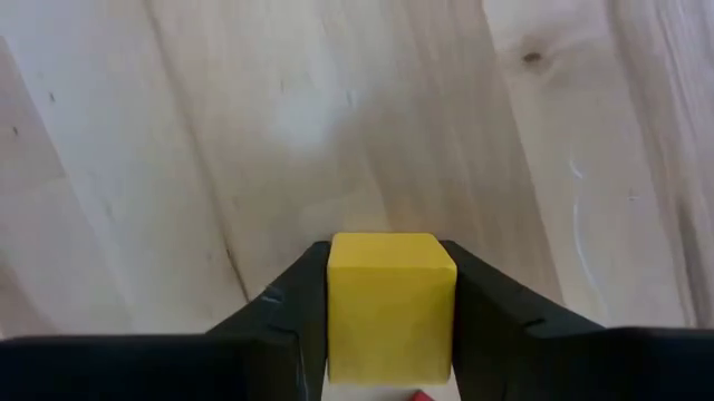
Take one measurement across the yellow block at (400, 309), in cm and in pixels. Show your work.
Actual span ≈ 2.9 cm
Edges: (328, 309), (453, 309)
Apparent span = 453 − 328 = 125 px
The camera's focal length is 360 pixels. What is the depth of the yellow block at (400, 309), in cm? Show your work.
Distance from the camera = focal length × actual span ÷ apparent span = 360 × 2.9 ÷ 125 = 8.4 cm
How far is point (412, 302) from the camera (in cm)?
8.3
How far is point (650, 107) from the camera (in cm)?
10.0
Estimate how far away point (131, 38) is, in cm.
10.3
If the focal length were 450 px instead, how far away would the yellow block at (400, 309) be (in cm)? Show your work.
Distance from the camera = focal length × actual span ÷ apparent span = 450 × 2.9 ÷ 125 = 10.4 cm
